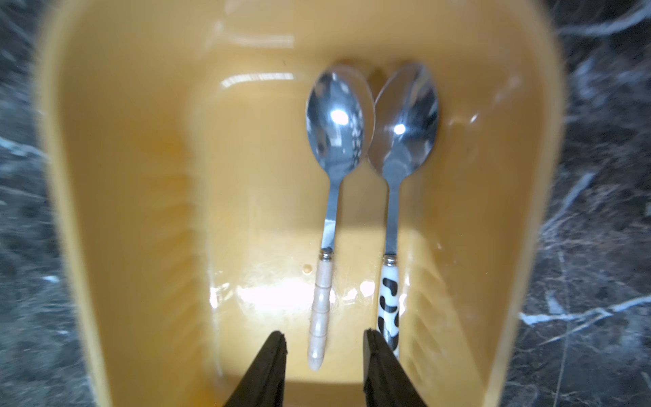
- Estimate how far from the lens the spot at [568, 280] is. A rough figure will do.
- 149 millimetres
- Pick the farther one: the spot at [359, 198] or the spot at [74, 245].
- the spot at [359, 198]
- Estimate how far from the lens the spot at [284, 299] is. A rough figure will do.
- 152 millimetres
- Determine the distance from the spot at [74, 245] to the spot at [359, 198]. A rough figure will do.
- 127 millimetres
- Compute the depth of the spot at [162, 386] in camera coordinates. A rough figure will do.
- 126 millimetres
- the depth at the spot at [262, 142]? A rough figure will do.
- 132 millimetres
- Tell me the distance between the camera and the spot at [197, 207]. A rough figure will do.
- 139 millimetres
